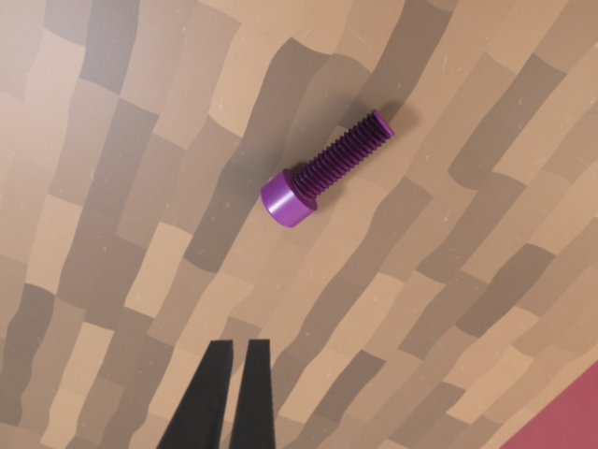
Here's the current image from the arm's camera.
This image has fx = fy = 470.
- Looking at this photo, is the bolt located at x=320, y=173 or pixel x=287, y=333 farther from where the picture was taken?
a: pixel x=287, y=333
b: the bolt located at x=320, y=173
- a
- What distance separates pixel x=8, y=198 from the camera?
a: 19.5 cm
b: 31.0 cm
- b
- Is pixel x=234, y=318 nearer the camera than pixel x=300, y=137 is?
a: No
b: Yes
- a
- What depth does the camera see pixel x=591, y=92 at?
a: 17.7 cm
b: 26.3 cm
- b
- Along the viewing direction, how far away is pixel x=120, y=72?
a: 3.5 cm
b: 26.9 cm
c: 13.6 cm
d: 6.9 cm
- b
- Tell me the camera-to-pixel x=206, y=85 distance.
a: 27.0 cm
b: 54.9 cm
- a
